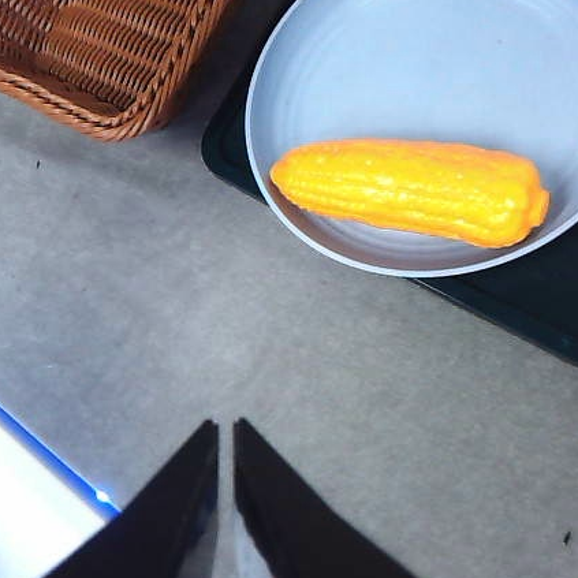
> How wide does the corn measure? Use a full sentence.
The width across the corn works out to 43 mm.
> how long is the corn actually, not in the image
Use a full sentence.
Physically, the corn is about 129 mm in length.
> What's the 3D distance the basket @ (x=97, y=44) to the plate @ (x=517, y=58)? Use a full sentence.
The basket @ (x=97, y=44) and the plate @ (x=517, y=58) are 273 mm apart.
